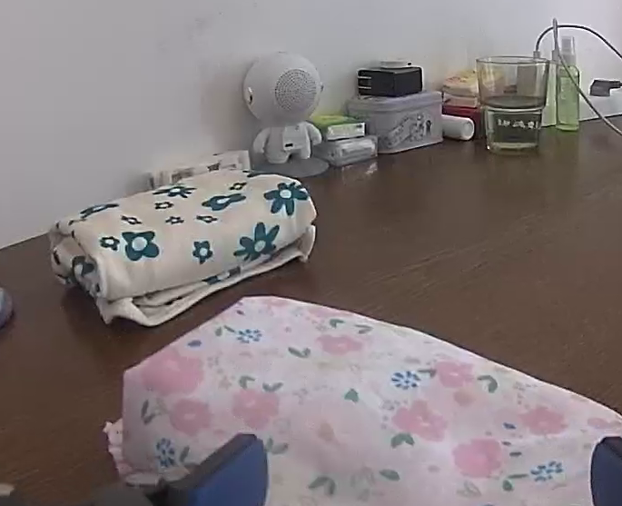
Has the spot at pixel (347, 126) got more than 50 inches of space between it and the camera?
no
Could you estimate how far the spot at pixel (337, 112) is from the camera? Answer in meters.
0.827 meters.
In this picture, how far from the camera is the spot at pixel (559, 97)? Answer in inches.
32.4 inches.
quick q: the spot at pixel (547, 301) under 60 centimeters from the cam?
yes
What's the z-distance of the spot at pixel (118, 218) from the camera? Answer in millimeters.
It's roughly 449 millimeters from the lens.
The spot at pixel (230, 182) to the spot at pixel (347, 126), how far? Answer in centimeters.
Around 27.8 centimeters.
